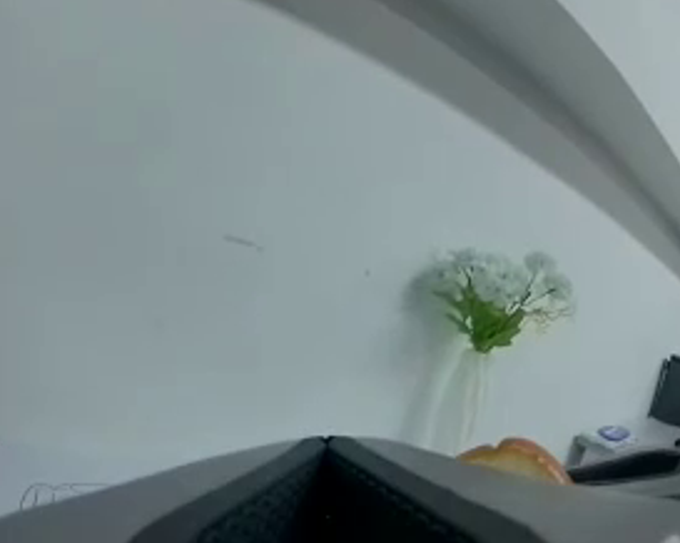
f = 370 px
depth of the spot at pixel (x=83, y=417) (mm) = 353
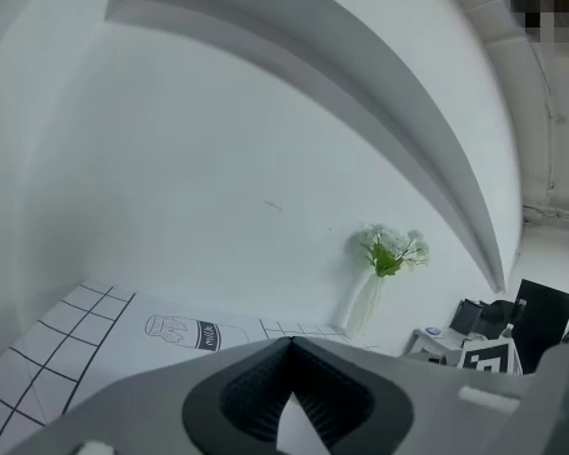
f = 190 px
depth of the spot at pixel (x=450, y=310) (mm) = 1013
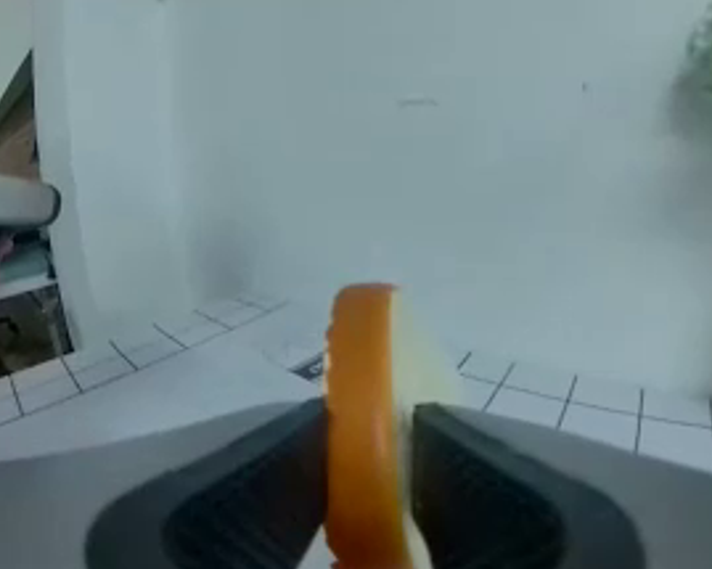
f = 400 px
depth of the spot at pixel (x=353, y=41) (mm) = 414
